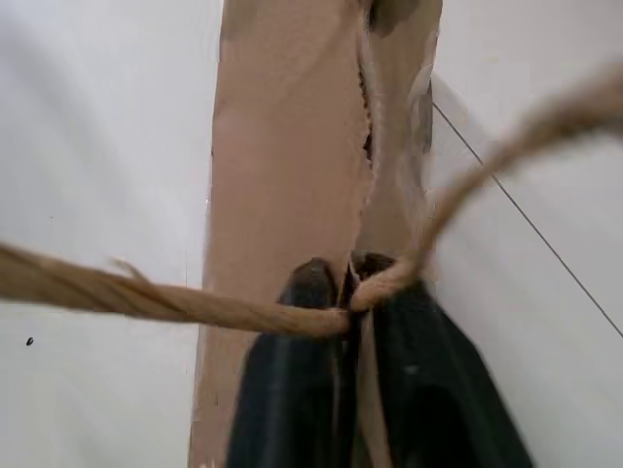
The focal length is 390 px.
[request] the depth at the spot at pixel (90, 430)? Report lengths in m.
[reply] Around 0.159 m.
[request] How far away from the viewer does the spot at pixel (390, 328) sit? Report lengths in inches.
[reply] Its depth is about 2.6 in.
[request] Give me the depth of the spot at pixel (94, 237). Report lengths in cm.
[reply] 18.5 cm, roughly.
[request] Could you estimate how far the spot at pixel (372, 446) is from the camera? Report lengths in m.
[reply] I'd say 0.069 m.
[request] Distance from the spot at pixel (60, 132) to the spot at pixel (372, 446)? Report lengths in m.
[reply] Best guess: 0.218 m.
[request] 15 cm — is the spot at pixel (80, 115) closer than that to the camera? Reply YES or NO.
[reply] NO
